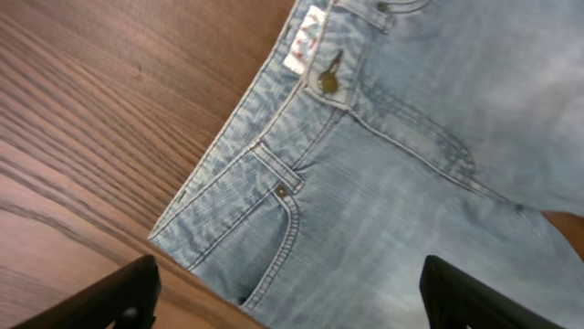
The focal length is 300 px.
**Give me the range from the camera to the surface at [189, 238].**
That's 238 mm.

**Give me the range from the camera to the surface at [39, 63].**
That's 194 mm.

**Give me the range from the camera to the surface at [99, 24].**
That's 197 mm.

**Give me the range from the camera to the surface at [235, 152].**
That's 234 mm.

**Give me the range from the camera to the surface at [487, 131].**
That's 288 mm.

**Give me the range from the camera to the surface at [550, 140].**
That's 309 mm.

